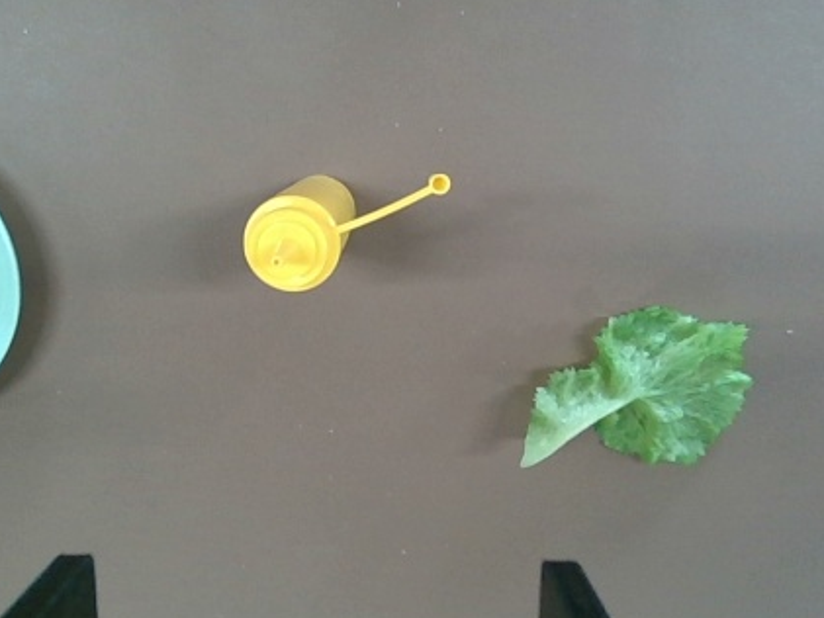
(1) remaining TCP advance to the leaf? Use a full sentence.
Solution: Projected onto the approach axis, the distance from the fingertips to the leaf comes to 34.1 centimeters.
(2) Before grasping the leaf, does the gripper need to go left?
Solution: no
